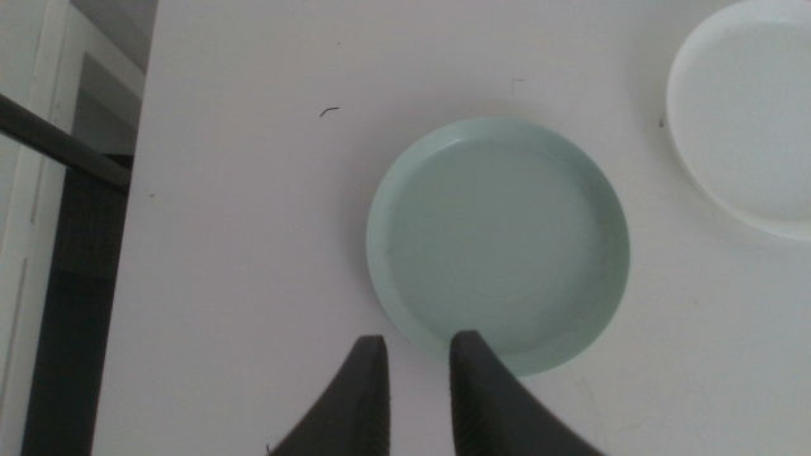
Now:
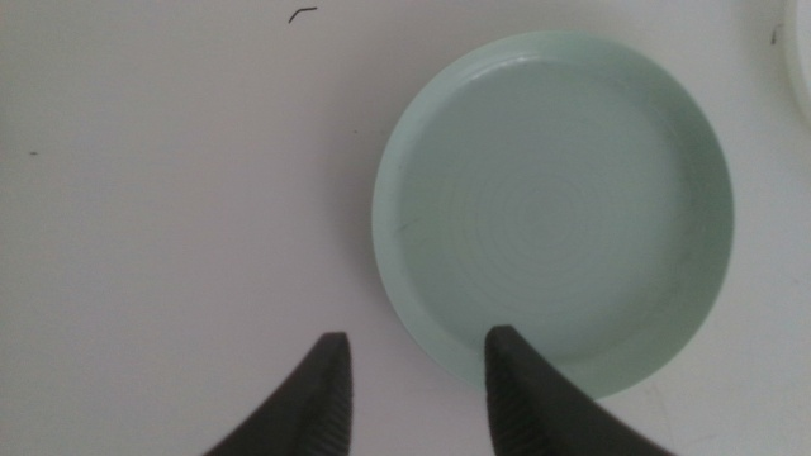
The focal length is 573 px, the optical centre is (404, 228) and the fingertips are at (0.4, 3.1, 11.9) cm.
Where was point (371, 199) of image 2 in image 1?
[369, 232]
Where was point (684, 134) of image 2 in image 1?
[593, 188]
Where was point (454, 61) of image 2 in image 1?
[424, 136]
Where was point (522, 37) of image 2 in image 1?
[472, 121]
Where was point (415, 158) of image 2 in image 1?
[399, 202]
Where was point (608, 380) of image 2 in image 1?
[540, 364]
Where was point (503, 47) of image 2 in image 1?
[459, 128]
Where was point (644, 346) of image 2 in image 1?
[569, 341]
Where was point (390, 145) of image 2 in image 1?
[380, 191]
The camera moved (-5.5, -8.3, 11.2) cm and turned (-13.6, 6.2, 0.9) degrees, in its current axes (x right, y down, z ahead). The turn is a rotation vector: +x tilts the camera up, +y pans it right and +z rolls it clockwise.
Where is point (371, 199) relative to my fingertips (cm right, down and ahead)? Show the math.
Match in image 1: (369, 232)
Lens distortion: small
Corrected for the turn = (369, 232) rotated by (13.6, -6.2, -0.9) degrees = (303, 94)
Shift in y = 94 − 199 = -105 px
Pixels from centre = 94 − 228 = -134 px
Depth = (focal length × move down − pixels from centre × move ahead) / shift = (573 × (-8.3) − (-134) × 11.2) / (-105) = (-4755.9 − (-1500.8)) / (-105) = -3255.1 / (-105) = 31.0 cm
Right of the camera = (x − centre x) × depth / focal length = (371 − 404) × 31.0 / 573 = -1.8 cm
Down from the camera = (y − centre y) × depth / focal length = (199 − 228) × 31.0 / 573 = -1.6 cm
From the fingertips = (right, down, depth) − fingertips = (-1.8, -1.6, 31.0) − (0.4, 3.1, 11.9) = (-2.2, -4.7, 19.1) cm
Is that point where the fingertips would close? no
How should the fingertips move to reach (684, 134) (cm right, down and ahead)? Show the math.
Match in image 1: (593, 188)
Lens distortion: small
Corrected for the turn = (593, 188) rotated by (13.6, -6.2, -0.9) degrees = (531, 47)
Shift in x = 531 − 684 = -153 px
Pixels from centre = 531 − 404 = 127 px
Depth = (focal length × move right − pixels from centre × move ahead) / shift = (573 × (-5.5) − 127 × 11.2) / (-153) = (-3151.5 − 1422.4) / (-153) = -4573.9 / (-153) = 29.9 cm
Right of the camera ≈ 14.5 cm
Down from the camera ≈ -4.8 cm
From the fingertips = (right, down, depth) − fingertips = (14.5, -4.8, 29.9) − (0.4, 3.1, 11.9) = (14.1, -7.9, 18.0) cm
Is that point where the fingertips would close? no
